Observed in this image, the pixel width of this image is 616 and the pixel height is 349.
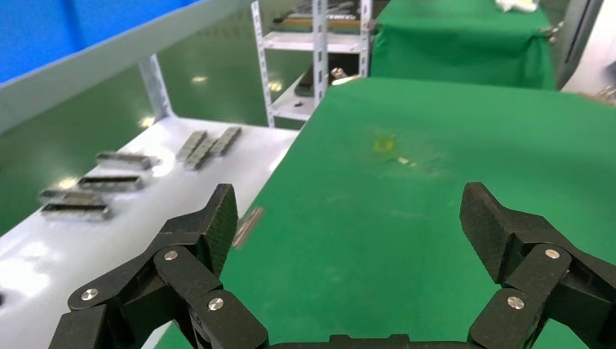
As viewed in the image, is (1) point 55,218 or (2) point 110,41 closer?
(2) point 110,41

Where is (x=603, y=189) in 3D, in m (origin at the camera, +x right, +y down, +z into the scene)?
(0.440, 0.023, 0.505)

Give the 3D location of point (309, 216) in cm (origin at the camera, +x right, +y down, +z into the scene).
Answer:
(0.3, 5.9, 49.8)

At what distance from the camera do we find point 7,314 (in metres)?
0.530

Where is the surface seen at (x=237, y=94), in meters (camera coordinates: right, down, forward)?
(-0.539, -0.616, 2.735)

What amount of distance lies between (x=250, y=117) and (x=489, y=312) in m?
2.442

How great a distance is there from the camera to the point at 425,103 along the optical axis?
74.9 centimetres

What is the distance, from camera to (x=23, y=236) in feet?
2.174

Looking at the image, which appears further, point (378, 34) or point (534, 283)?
point (378, 34)

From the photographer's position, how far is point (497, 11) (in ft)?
4.433

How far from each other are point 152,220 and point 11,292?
8.74 inches

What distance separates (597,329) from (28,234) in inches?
32.52

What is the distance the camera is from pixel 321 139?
2.156 ft

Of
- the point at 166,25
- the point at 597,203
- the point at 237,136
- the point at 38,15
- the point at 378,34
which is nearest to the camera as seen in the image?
the point at 38,15

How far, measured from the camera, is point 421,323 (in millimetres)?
363

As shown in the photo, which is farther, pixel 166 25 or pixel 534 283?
pixel 166 25

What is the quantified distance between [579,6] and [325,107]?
1593 mm

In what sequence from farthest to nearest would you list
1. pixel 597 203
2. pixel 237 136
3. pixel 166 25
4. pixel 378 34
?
pixel 378 34 → pixel 237 136 → pixel 597 203 → pixel 166 25

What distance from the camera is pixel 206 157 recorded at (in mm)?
841

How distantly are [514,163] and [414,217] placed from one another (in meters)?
0.223

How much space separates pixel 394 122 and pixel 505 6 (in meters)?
1.077

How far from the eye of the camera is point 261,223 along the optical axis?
0.492 meters

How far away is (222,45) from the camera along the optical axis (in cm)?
368.7
